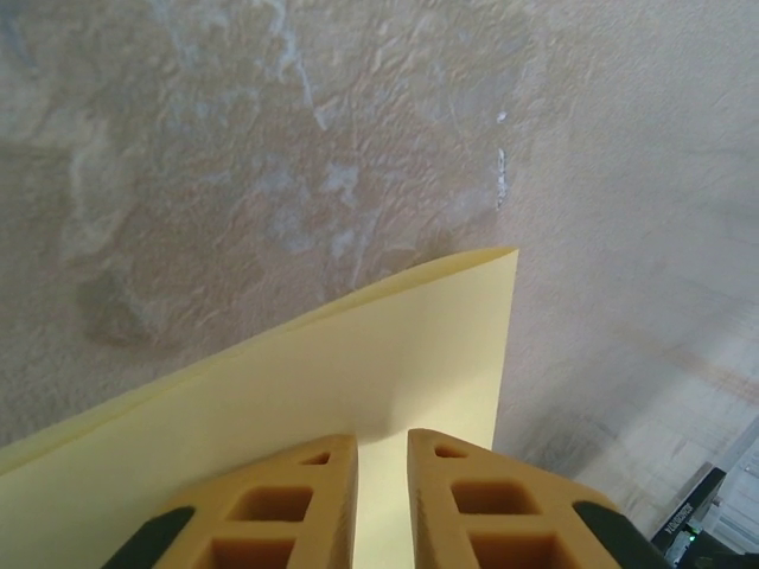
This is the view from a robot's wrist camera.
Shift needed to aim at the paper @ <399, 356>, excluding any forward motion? Right by 0 centimetres, then up by 2 centimetres.
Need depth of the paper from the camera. About 9 centimetres.
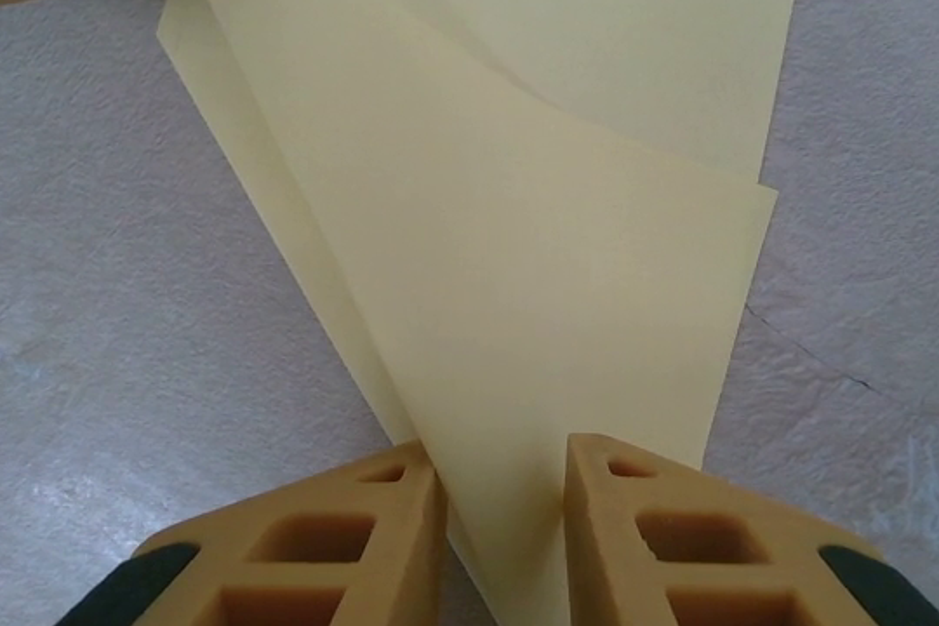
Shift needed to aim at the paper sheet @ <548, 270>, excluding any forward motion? Right by 1 centimetre, then up by 2 centimetres.
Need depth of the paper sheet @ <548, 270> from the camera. About 10 centimetres.
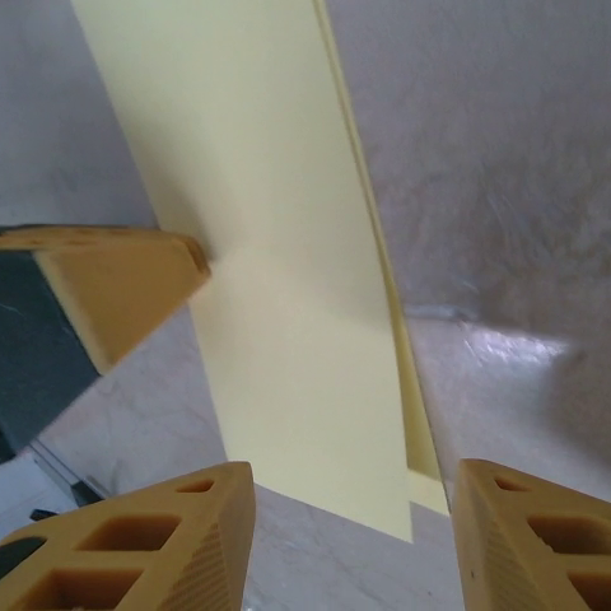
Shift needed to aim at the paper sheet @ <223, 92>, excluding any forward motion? Left by 3 centimetres, then up by 6 centimetres.
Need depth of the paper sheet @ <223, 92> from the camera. About 13 centimetres.
